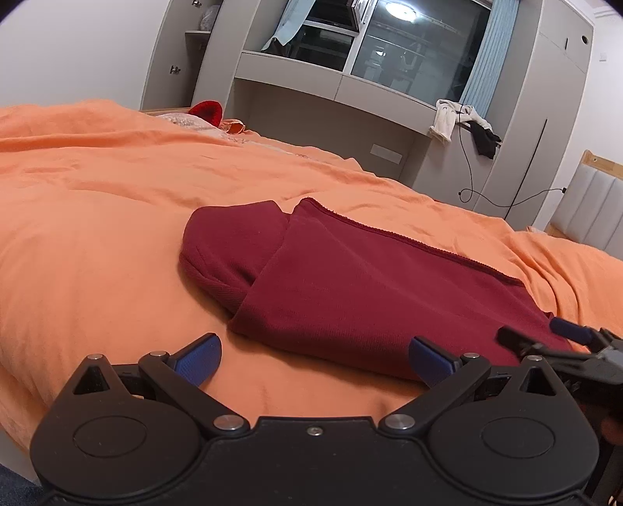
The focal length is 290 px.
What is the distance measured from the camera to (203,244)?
192 millimetres

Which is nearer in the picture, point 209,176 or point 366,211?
point 209,176

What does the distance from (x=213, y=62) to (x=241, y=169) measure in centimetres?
175.0

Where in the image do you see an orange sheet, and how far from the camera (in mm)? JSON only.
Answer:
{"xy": [96, 218], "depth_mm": 190}

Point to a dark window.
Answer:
(421, 43)

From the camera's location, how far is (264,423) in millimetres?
61

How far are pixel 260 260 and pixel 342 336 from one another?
9.1cm

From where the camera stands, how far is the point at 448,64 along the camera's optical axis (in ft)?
6.61

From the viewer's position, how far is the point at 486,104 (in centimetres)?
178.6

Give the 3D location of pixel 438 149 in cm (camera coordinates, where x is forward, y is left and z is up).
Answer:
(166.6, -79.5, 78.0)

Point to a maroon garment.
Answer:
[351, 287]

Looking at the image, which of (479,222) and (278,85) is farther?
(278,85)

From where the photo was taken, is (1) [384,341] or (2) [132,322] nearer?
(2) [132,322]

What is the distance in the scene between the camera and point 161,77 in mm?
1539

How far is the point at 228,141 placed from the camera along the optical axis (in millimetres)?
569

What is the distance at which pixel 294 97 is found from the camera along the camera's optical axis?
2076 mm

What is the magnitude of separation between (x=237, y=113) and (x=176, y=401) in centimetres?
228.7

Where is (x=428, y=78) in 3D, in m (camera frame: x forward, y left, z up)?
(2.115, -1.034, 1.756)

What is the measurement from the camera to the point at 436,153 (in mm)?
1680

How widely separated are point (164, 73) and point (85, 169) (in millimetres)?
1969
